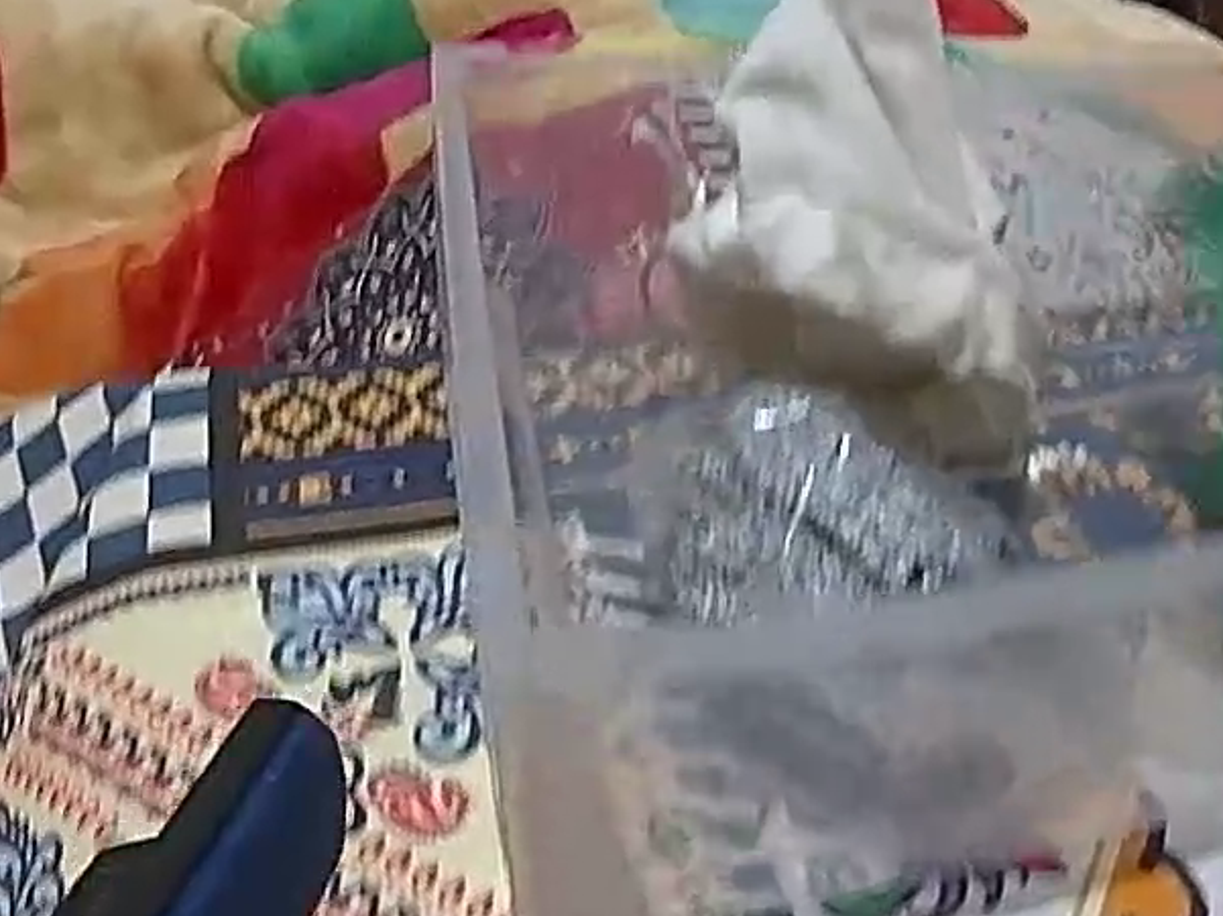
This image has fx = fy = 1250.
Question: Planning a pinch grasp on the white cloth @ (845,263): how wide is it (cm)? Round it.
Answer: about 7 centimetres

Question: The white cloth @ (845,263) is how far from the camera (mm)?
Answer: about 226 millimetres

